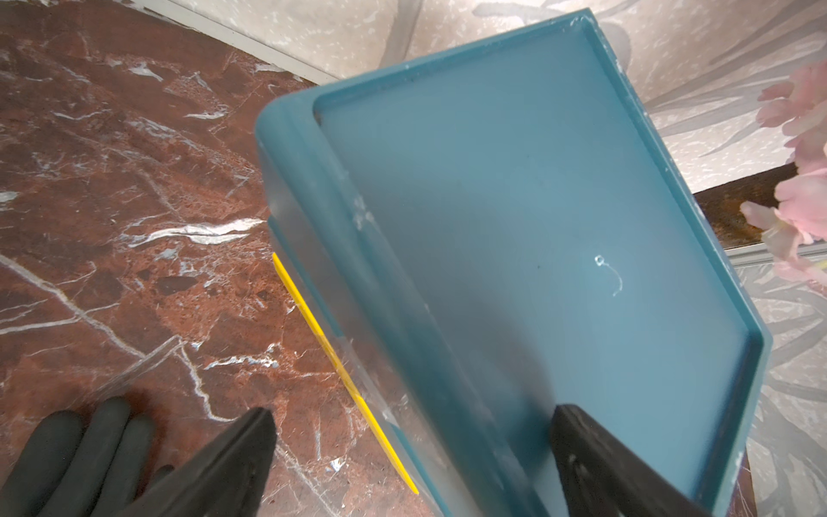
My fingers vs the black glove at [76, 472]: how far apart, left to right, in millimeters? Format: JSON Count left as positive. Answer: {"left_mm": 217}
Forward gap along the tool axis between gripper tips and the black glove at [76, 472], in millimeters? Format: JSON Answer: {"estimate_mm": 46}
